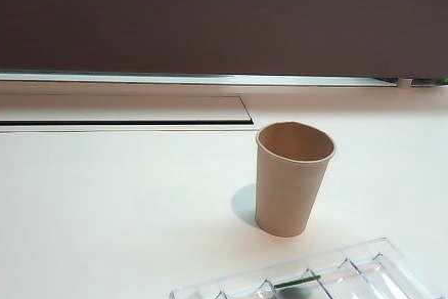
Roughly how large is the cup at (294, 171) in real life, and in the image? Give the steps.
Actual size: about 10.9 cm
Endpoints: (293, 236), (296, 122)
Size in pixels = sqrt((296 - 293)^2 + (236 - 122)^2) = 114 px
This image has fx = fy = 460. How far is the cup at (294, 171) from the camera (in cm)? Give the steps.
Depth = focal length * actual size / size in pixels = 460 * 10.9 / 114 = 44.0 cm
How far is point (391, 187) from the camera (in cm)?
54.0
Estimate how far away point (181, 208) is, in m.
0.461
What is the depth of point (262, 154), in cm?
40.5
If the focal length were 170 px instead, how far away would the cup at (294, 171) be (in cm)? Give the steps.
Depth = focal length * actual size / size in pixels = 170 * 10.9 / 114 = 16.3 cm
